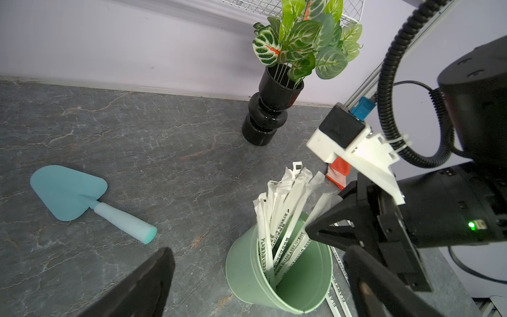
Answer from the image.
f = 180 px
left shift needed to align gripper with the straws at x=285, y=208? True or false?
false
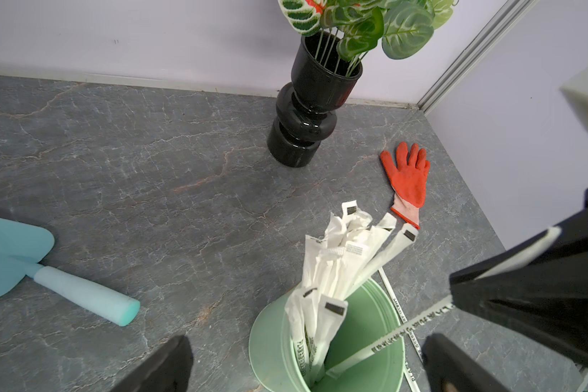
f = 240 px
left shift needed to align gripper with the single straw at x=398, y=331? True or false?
false
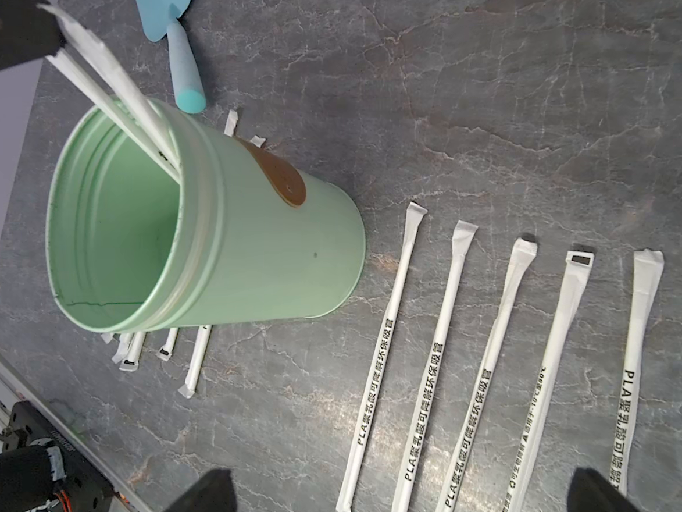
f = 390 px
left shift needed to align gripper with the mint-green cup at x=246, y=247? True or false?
true
